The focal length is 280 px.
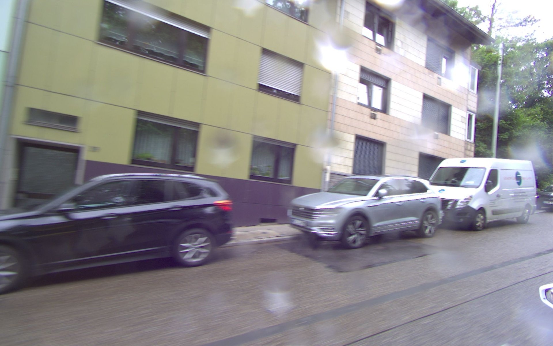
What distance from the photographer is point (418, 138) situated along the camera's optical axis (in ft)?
43.4

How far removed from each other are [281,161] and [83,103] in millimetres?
5966

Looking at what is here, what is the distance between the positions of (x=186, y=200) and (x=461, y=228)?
882 centimetres

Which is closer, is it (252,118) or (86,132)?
(86,132)

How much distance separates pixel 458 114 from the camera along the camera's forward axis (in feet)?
49.2

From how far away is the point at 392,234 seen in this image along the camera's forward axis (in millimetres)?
8240

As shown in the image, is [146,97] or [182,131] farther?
[182,131]

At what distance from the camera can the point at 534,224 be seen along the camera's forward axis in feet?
33.0

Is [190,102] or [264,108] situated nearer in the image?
[190,102]

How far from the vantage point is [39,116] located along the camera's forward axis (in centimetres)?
650

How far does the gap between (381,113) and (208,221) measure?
9.33 metres

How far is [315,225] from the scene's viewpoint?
21.0 feet

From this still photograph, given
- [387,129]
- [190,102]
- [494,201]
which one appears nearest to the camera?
[190,102]

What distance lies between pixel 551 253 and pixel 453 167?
16.1ft

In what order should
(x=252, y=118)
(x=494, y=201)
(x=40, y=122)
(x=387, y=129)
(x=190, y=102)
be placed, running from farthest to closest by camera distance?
1. (x=387, y=129)
2. (x=494, y=201)
3. (x=252, y=118)
4. (x=190, y=102)
5. (x=40, y=122)

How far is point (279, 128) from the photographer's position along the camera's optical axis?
9.46 meters

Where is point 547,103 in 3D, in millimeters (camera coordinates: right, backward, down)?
(38189, -40302, -9797)

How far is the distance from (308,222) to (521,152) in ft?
66.6

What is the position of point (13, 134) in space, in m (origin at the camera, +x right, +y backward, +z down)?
(-5.73, -6.13, -0.84)

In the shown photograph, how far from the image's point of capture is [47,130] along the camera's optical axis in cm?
645

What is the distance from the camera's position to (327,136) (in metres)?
10.5

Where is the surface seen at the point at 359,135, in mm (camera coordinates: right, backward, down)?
(3239, -11403, -1535)

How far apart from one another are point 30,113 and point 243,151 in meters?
5.16
